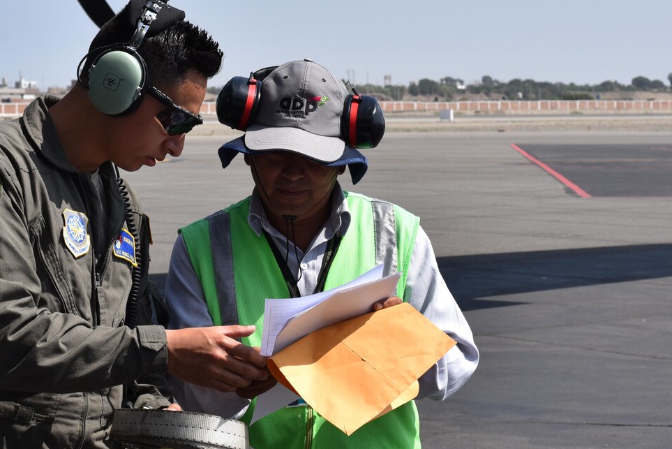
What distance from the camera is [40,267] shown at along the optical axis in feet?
10.3

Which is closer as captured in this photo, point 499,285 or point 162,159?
point 162,159

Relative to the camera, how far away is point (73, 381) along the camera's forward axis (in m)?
2.93

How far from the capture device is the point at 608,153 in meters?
47.7

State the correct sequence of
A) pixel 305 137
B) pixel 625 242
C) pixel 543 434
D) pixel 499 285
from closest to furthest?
1. pixel 305 137
2. pixel 543 434
3. pixel 499 285
4. pixel 625 242

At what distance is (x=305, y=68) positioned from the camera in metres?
3.57

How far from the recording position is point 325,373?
10.2 feet

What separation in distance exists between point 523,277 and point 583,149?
35680 millimetres

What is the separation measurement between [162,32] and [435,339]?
101cm

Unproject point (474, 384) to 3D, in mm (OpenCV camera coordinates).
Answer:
(1039, 1204, 10129)

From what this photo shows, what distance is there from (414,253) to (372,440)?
0.51 m

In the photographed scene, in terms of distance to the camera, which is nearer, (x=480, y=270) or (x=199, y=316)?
(x=199, y=316)

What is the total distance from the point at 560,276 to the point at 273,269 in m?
13.2

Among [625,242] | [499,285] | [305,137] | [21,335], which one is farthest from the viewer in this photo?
[625,242]

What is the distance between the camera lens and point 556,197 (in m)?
28.7

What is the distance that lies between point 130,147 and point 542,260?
598 inches

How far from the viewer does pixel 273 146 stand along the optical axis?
3.37 meters

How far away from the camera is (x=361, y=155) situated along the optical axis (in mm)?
3342

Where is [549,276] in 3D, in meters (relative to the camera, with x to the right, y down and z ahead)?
(2.60, 0.63, 16.43)

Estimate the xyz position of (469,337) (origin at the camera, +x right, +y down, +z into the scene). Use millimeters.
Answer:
(356, 300, 3573)

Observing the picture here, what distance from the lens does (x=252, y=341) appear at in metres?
3.41

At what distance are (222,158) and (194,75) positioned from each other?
0.33 m

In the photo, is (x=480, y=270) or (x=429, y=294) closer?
(x=429, y=294)
